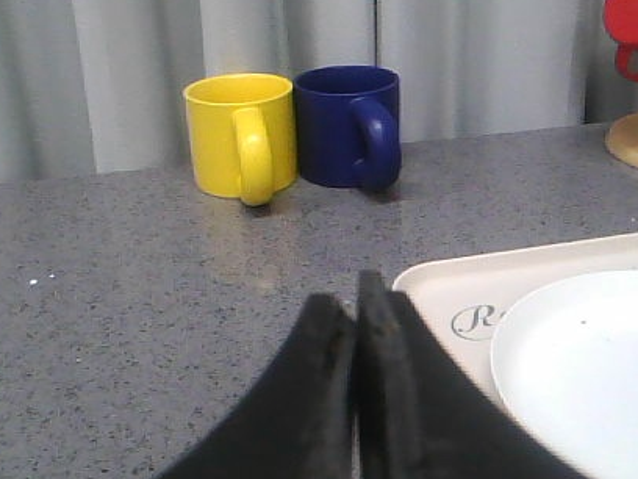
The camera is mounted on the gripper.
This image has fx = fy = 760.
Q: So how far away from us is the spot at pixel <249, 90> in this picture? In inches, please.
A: 25.7 in
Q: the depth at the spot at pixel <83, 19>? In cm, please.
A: 62.5 cm
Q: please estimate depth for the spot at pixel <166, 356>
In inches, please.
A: 17.2 in
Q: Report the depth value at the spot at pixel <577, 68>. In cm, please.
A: 70.0 cm
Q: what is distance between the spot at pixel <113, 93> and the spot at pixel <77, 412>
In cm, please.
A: 33.4 cm
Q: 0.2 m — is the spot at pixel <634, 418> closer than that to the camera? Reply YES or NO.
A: NO
